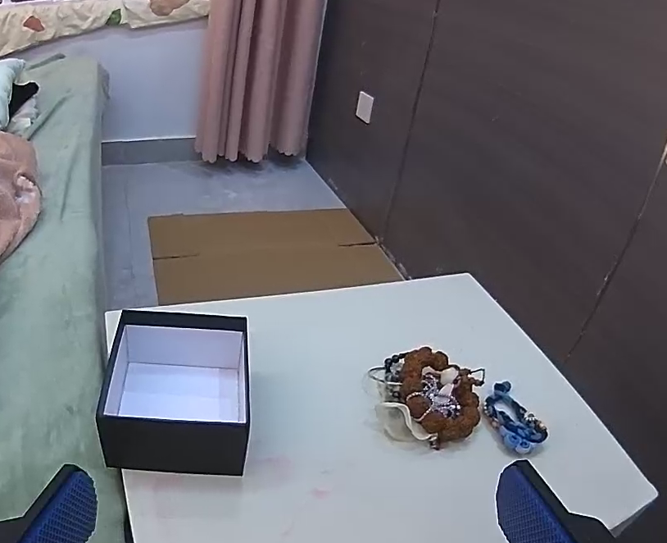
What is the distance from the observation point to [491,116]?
108.7 centimetres

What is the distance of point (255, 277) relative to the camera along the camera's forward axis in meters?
1.354

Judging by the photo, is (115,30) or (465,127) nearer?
(465,127)

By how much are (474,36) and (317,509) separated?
112.5 cm

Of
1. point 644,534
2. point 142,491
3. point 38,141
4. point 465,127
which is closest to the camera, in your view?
point 142,491

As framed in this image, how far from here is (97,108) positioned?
1081 millimetres

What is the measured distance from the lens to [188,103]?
182.3 centimetres

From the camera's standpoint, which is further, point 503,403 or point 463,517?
point 503,403

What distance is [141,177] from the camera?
1.767 meters

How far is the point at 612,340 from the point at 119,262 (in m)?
1.214

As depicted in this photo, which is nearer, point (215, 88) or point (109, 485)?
point (109, 485)

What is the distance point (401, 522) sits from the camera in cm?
34.0

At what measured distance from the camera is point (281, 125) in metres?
1.914

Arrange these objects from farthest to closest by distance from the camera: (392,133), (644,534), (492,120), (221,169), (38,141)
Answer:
(221,169) → (392,133) → (492,120) → (38,141) → (644,534)

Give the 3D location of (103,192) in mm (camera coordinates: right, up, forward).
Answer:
(-796, 293, 1626)

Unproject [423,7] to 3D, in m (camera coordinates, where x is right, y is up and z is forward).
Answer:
(0.259, 0.739, 1.260)

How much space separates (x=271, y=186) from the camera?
1.836 metres

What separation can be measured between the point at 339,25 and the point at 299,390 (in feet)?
5.287

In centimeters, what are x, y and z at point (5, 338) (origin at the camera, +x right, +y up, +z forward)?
(-32.0, -5.8, 41.5)

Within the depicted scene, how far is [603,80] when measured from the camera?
792 millimetres

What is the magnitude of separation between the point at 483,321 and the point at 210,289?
85.8 cm

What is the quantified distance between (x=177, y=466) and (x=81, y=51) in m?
1.712

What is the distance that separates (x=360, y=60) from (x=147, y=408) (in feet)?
4.883
